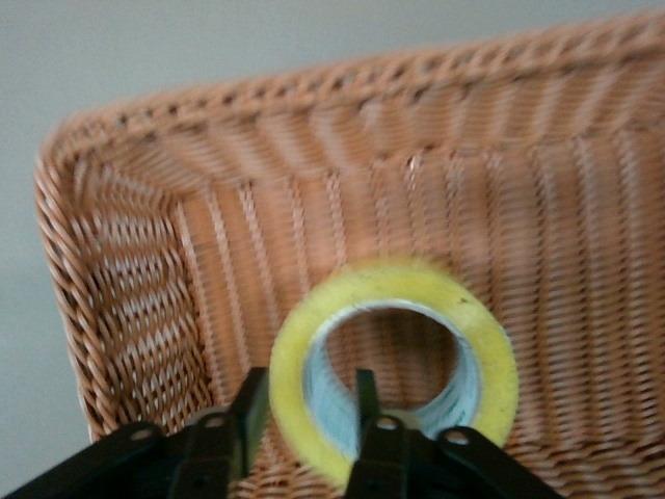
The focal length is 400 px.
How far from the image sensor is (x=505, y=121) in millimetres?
197

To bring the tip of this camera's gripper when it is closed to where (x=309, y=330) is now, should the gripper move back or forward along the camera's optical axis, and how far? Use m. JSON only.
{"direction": "forward", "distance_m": 0.021}

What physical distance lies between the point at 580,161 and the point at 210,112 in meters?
0.191

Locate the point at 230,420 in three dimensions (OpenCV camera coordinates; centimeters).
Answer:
(-3.2, 5.0, 12.0)

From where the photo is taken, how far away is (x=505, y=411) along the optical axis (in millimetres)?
184

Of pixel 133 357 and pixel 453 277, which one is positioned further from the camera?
pixel 453 277

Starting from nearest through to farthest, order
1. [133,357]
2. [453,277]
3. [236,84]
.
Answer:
[236,84] < [133,357] < [453,277]

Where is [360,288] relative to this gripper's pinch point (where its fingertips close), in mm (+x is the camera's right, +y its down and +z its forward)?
(21, -47, 19)

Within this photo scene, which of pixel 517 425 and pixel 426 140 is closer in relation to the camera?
pixel 426 140

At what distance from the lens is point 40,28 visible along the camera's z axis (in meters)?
0.228

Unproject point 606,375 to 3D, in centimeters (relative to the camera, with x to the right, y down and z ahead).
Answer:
(15.5, 7.0, 22.8)

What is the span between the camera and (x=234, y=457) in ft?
0.349

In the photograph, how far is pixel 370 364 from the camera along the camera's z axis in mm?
238

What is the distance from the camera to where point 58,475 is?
9.5 centimetres

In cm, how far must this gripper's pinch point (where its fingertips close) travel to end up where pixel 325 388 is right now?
5.2

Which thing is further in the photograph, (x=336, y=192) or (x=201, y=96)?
(x=336, y=192)

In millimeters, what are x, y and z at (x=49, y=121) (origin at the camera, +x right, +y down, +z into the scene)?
(-168, -78, 235)

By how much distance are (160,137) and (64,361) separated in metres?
0.169

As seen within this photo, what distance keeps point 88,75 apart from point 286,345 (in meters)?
0.192

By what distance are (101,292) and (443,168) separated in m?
0.187

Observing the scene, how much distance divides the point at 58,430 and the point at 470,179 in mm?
301

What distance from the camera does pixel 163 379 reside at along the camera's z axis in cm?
22.0

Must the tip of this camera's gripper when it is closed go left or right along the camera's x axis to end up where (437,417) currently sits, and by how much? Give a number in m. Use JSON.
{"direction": "right", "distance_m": 0.065}

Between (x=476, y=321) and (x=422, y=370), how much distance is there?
69 millimetres

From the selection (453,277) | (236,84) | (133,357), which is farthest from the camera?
(453,277)

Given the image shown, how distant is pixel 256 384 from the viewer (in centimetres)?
14.6

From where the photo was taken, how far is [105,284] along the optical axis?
0.195 meters
